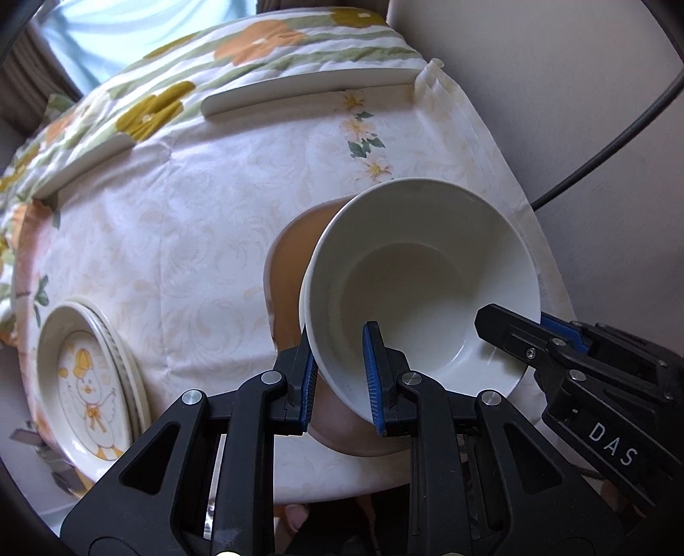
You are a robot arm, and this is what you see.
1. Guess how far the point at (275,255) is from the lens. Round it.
14 centimeters.
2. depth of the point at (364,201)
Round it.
11 centimeters.
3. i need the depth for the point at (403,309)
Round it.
14 centimeters.
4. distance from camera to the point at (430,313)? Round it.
14 centimeters.
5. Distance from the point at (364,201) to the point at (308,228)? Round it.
4 centimeters.
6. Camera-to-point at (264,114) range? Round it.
24 centimeters.
